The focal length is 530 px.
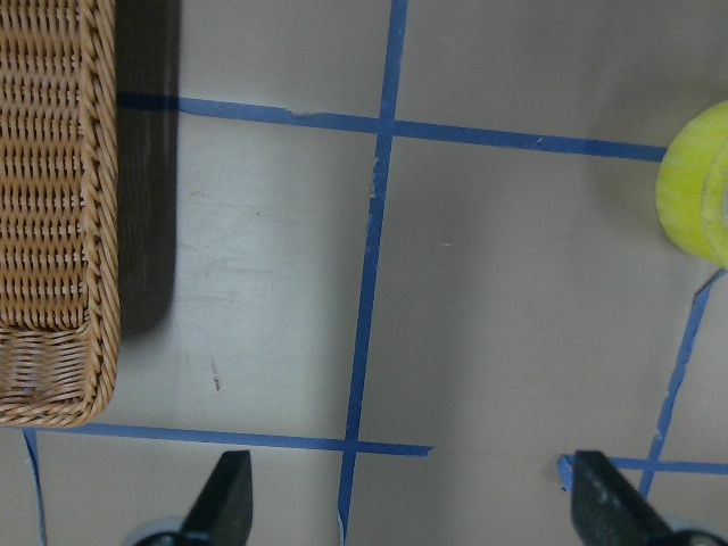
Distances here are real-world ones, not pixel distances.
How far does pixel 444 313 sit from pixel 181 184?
0.653 feet

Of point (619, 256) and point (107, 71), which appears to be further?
point (619, 256)

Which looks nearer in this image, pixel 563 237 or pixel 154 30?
pixel 154 30

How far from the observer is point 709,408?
0.41 meters

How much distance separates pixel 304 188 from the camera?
34.8 cm

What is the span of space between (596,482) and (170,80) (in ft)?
1.04

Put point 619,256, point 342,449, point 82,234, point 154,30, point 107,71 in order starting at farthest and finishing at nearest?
point 342,449 → point 619,256 → point 82,234 → point 154,30 → point 107,71

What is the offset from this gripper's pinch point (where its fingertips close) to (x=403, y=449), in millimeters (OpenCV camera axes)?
(16, 78, 247)

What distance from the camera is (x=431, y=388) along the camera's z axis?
39.3cm

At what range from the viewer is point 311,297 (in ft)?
1.21

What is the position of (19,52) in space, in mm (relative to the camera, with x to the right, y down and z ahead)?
(-206, -132, 311)

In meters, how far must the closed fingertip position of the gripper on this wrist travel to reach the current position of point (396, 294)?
0.22

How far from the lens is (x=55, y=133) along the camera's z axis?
0.32 m

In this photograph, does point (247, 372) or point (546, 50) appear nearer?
point (546, 50)

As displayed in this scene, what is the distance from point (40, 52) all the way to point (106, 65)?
3.26 inches

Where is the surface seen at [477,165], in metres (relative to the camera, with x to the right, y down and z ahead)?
(0.073, -0.072, 0.348)

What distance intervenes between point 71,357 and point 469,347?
270 millimetres

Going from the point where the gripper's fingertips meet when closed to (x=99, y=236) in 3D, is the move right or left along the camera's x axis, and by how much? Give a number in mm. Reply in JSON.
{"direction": "left", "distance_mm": 159}

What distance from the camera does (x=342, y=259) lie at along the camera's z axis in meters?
0.36

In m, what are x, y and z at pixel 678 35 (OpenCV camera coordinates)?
(0.196, -0.151, 0.330)

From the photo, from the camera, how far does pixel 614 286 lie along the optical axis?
37.6 centimetres

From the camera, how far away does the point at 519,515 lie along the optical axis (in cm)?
42.9

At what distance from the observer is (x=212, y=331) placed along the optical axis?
1.227 ft

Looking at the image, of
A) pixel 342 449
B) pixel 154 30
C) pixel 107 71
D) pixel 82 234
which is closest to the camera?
pixel 107 71

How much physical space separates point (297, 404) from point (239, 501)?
10.41 inches

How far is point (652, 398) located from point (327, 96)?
0.33 meters

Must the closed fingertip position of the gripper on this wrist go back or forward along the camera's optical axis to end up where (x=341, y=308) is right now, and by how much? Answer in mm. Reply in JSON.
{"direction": "forward", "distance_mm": 213}
